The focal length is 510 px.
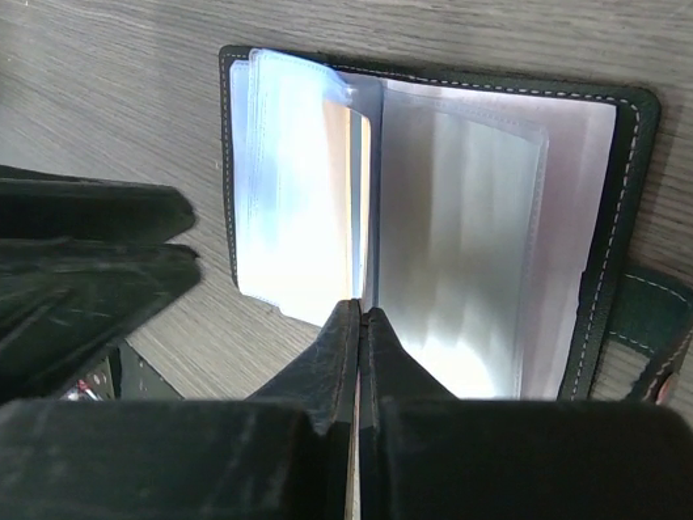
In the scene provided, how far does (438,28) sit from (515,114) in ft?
0.11

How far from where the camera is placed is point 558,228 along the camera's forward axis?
0.422ft

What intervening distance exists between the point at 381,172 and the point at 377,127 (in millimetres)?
14

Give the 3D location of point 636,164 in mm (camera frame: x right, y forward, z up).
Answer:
(65, 112, 22)

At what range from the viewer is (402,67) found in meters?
0.15

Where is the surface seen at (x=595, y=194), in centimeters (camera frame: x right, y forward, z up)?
(6.0, 12.0, 1.6)

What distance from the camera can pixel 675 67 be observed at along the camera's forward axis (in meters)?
0.10

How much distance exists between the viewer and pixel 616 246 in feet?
0.39

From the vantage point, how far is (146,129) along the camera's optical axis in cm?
26.6

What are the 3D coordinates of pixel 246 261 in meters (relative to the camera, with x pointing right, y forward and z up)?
(-0.041, 0.215, 0.000)

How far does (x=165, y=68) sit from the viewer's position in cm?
23.6

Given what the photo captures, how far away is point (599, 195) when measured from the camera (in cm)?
11.9

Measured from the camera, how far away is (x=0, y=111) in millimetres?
421

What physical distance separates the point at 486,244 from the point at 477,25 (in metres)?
0.06

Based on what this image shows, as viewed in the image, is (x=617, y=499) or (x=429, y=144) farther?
(x=429, y=144)

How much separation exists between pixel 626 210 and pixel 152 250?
4.99 inches

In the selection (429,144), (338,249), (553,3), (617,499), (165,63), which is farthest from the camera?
(165,63)

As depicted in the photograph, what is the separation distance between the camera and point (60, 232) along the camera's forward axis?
0.17m

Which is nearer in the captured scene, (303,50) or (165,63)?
(303,50)

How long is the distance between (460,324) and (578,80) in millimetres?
78

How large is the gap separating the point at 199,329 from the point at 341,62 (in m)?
0.18

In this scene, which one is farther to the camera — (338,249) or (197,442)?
(338,249)

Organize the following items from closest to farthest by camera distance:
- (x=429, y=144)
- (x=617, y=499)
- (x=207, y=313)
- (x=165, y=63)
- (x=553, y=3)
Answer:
(x=617, y=499)
(x=553, y=3)
(x=429, y=144)
(x=165, y=63)
(x=207, y=313)
